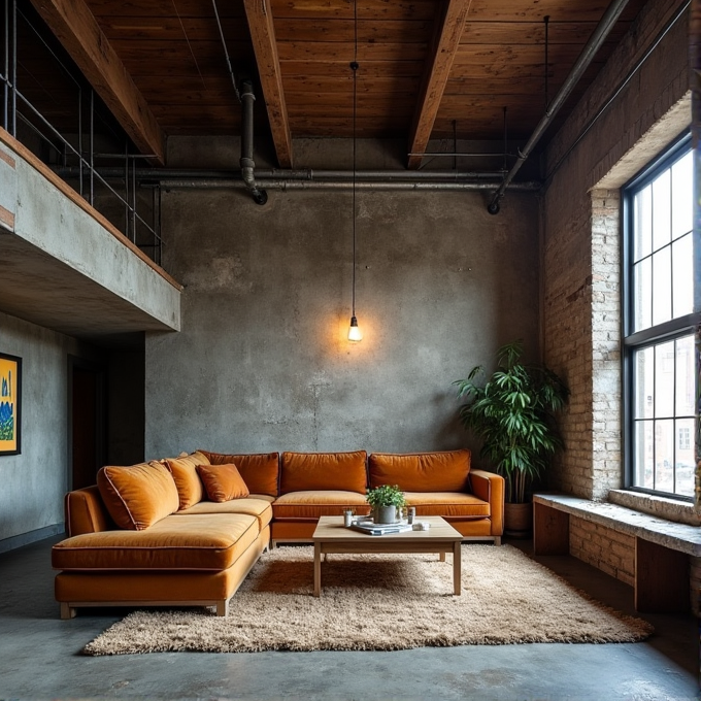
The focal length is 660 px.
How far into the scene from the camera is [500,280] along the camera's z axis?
7.29 metres

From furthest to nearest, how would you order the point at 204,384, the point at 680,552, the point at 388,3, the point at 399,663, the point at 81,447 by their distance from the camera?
the point at 81,447, the point at 204,384, the point at 388,3, the point at 680,552, the point at 399,663

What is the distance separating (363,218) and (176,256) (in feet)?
6.83

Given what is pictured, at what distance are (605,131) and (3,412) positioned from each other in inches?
231

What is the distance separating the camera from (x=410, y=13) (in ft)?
16.5

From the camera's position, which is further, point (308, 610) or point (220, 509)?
point (220, 509)

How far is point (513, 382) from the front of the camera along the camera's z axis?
21.9ft

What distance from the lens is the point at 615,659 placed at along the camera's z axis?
10.6ft

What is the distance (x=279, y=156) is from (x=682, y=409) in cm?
448

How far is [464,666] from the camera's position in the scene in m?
3.15

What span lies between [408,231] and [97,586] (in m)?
4.80

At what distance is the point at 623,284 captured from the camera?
224 inches

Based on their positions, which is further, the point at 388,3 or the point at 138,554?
the point at 388,3

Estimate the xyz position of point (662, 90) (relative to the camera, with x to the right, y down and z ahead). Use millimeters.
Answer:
(2061, -1720, 4387)

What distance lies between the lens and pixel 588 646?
3420mm

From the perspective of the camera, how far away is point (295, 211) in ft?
23.8

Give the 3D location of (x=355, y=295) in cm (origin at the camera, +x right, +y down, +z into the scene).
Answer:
(5, -60, 725)

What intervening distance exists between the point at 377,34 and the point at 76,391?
607cm

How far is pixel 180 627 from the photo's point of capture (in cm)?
369

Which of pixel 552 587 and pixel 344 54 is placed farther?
pixel 344 54

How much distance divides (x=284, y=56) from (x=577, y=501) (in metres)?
4.46

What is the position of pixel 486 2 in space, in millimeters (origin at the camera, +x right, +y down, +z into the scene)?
(983, -2524, 4816)

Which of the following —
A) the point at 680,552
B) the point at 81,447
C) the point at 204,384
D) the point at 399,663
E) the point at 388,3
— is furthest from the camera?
the point at 81,447
